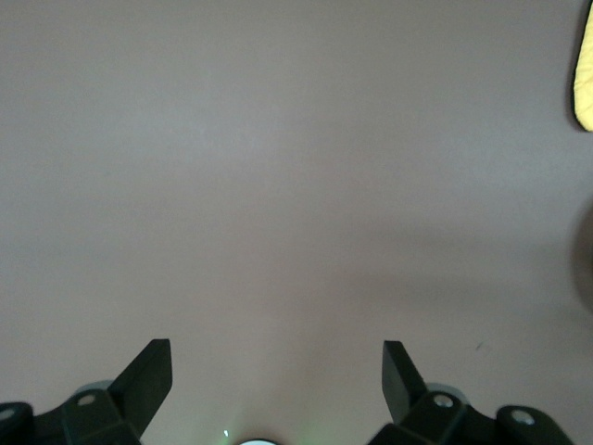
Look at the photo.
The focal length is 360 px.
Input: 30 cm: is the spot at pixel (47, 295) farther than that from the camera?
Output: Yes.
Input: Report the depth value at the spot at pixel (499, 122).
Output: About 60 cm.
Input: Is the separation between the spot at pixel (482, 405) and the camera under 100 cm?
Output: Yes.
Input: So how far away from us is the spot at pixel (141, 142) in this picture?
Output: About 64 cm.
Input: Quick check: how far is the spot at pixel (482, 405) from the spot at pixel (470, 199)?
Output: About 39 cm.
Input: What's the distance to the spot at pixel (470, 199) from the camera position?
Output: About 63 cm.
